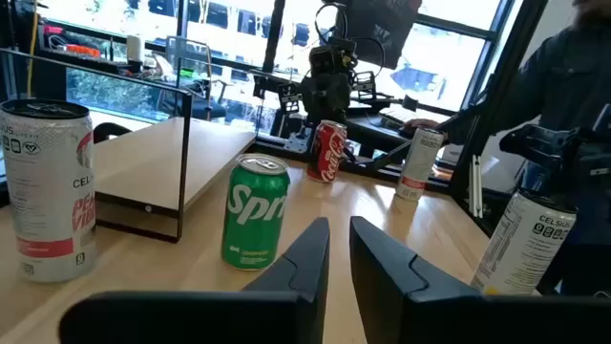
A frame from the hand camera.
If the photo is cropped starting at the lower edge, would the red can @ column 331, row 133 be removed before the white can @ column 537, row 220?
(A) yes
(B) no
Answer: B
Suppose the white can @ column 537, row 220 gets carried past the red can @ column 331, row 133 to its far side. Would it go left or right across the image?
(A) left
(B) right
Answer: A
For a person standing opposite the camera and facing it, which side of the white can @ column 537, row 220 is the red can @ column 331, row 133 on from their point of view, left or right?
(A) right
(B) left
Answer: A
